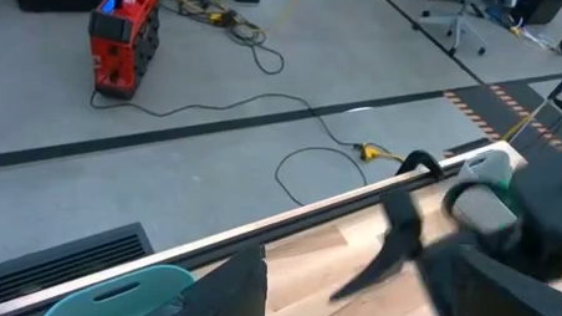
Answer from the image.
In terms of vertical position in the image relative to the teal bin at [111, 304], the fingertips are further up.
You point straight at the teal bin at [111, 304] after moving 236mm left and 202mm down.
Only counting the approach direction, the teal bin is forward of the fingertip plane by 262mm.
